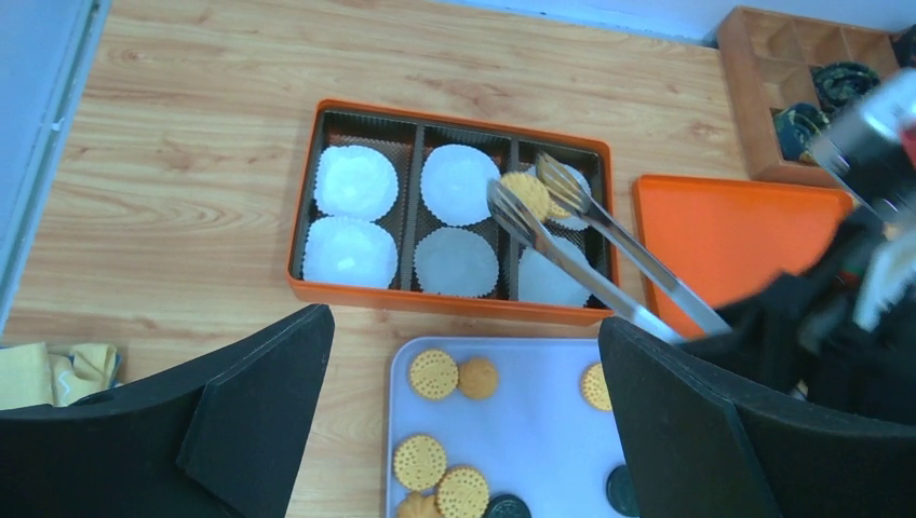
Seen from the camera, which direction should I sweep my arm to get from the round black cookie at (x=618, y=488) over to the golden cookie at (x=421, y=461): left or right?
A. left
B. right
A.
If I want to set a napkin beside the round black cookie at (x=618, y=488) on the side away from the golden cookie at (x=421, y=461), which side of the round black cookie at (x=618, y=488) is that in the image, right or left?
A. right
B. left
A.
